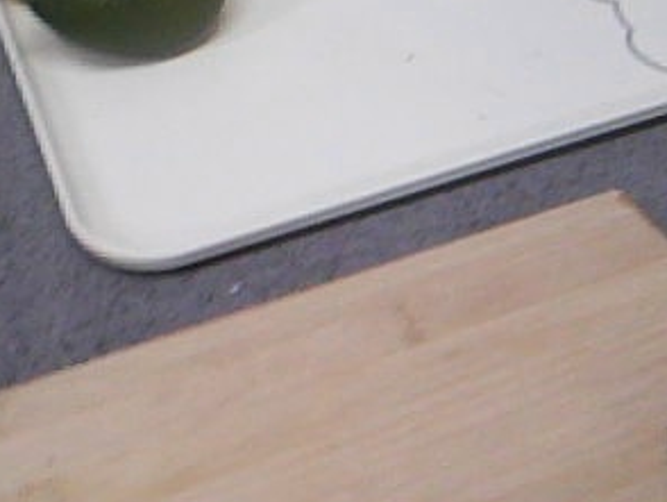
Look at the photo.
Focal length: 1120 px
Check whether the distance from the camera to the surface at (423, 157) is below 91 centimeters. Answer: yes
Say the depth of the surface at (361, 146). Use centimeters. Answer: 42.1 centimeters
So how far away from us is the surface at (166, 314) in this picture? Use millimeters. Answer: 374 millimeters
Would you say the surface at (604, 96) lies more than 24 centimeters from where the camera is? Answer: yes
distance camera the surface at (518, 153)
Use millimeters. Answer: 411 millimeters
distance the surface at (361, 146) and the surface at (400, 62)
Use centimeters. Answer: 5.3 centimeters
